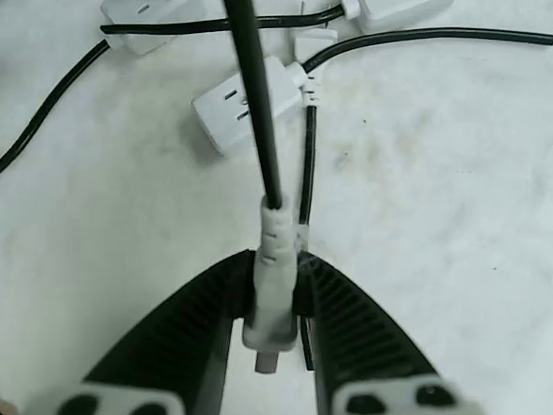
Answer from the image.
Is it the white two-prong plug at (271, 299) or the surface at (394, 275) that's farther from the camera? The surface at (394, 275)
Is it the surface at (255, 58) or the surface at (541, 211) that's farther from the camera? The surface at (541, 211)
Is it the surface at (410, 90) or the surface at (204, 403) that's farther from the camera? The surface at (410, 90)
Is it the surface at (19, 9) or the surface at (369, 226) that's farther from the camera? The surface at (19, 9)
